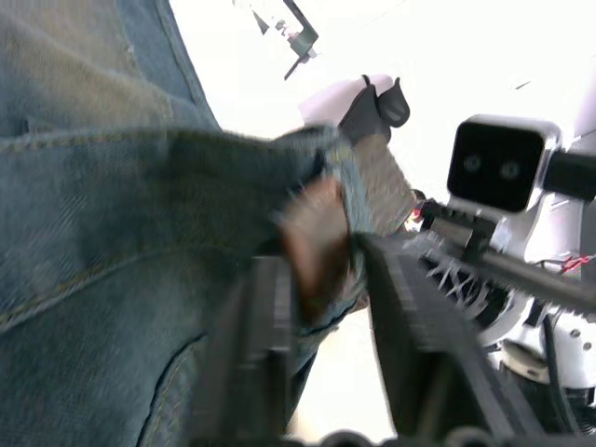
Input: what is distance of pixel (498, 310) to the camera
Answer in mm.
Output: 171mm
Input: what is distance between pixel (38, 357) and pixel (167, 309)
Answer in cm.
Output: 4.2cm
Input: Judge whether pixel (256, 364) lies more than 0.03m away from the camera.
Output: Yes
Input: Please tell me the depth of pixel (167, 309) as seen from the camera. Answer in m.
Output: 0.139m
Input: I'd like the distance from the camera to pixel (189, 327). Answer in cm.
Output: 14.4cm
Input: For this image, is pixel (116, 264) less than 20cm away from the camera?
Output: Yes
